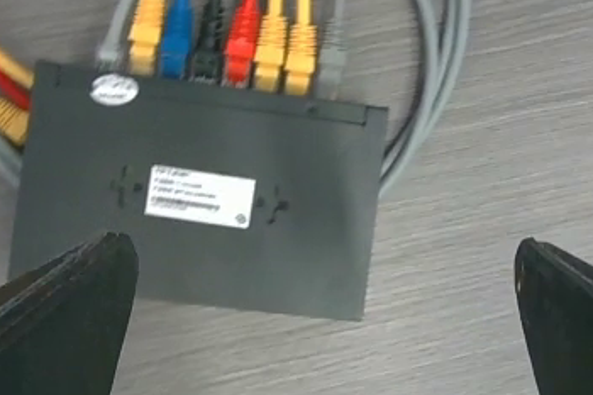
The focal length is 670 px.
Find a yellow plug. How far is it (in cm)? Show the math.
Position in the image: (275, 27)
Opposite edges: (264, 88), (276, 16)
Span in the image = √((276 - 264)² + (88 - 16)²) = 73 px
Physical span ≈ 3.3 cm
Depth = focal length × physical span / span in the image = 670 × 3.3 / 73 = 30.3 cm
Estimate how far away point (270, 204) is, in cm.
30.1
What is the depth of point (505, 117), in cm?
35.3
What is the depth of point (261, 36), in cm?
30.7
